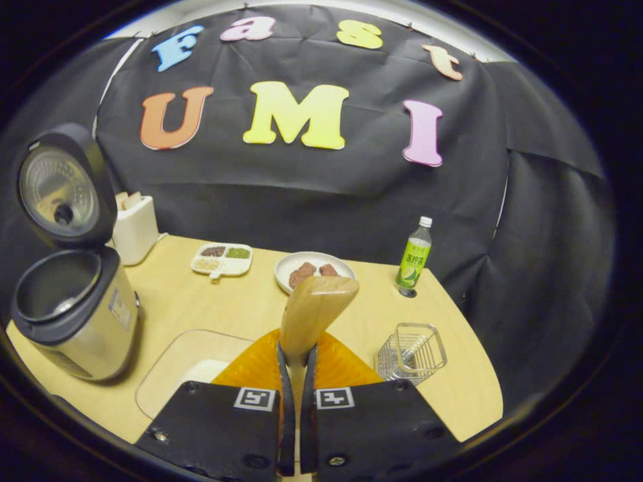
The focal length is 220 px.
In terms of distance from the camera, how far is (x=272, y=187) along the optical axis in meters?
0.72

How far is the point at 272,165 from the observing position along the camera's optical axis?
694 mm

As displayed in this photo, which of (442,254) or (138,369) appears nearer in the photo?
(138,369)

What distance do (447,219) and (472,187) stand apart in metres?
0.21

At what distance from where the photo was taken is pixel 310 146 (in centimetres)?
68.4

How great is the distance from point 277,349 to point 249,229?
0.72 metres

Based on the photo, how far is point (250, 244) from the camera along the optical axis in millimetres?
795

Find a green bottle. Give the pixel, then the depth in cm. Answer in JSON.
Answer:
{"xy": [414, 258], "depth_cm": 50.4}

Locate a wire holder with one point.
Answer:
(412, 351)

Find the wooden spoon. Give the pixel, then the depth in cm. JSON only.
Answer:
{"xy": [319, 301], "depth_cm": 9.7}

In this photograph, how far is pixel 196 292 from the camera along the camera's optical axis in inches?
16.49

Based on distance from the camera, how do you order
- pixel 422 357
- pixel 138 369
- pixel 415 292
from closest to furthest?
pixel 138 369
pixel 422 357
pixel 415 292

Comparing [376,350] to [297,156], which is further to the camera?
[297,156]

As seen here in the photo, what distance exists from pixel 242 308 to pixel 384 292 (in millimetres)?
347

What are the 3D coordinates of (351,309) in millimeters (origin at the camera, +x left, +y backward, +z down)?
(-69, -455, 171)

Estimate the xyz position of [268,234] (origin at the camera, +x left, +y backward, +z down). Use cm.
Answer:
(19.7, -78.7, -2.7)

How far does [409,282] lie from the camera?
526 millimetres

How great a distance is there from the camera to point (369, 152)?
70.3 centimetres

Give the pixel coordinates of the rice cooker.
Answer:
(74, 314)

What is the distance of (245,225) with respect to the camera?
765mm

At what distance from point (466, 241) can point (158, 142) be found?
1354 millimetres
